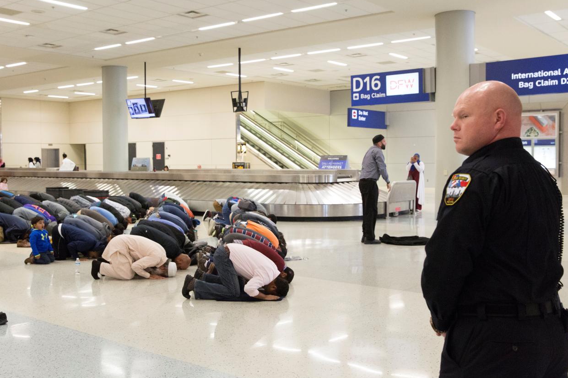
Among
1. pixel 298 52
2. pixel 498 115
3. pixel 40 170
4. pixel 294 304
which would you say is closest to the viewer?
pixel 498 115

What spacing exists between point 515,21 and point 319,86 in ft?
51.4

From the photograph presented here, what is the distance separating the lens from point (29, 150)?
34572 millimetres

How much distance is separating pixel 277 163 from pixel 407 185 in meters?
15.1

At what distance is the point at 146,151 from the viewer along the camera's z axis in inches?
1309

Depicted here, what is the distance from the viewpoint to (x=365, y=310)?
19.7ft

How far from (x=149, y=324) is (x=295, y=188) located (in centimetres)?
1067

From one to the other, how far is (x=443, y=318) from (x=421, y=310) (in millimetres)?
4053

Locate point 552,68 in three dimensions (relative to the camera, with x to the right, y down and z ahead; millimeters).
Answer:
(5724, -2579, 12442)

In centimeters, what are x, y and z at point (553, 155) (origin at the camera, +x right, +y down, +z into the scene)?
(1132, -141, 2459)

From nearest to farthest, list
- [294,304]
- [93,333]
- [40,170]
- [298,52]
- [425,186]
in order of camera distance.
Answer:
[93,333], [294,304], [298,52], [40,170], [425,186]

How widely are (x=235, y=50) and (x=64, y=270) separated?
483 inches

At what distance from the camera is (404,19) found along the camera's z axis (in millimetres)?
14891

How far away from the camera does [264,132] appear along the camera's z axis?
31877 mm

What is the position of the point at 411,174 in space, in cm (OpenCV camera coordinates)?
(378, -44, 1724)

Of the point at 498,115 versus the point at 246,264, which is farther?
the point at 246,264

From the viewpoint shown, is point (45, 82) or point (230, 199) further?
point (45, 82)

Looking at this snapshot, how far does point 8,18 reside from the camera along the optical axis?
14.4 metres

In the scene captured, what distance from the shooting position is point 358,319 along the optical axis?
5660 mm

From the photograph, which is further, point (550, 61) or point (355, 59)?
point (355, 59)

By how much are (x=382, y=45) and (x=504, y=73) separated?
6.76 meters

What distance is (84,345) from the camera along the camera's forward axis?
479cm

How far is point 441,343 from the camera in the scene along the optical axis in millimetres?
4869
